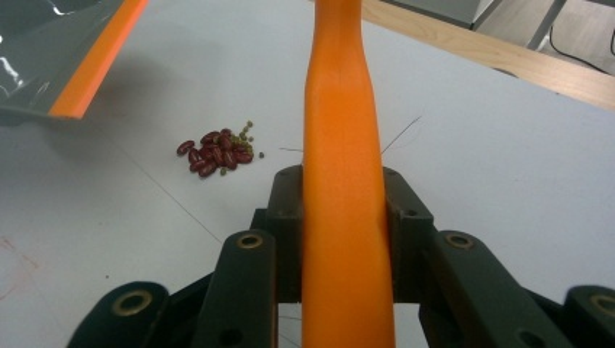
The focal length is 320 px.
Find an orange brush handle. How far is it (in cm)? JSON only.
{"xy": [347, 296], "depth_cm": 7.4}
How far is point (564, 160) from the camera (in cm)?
24.0
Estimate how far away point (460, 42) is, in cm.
38.2
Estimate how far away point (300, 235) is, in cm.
8.0
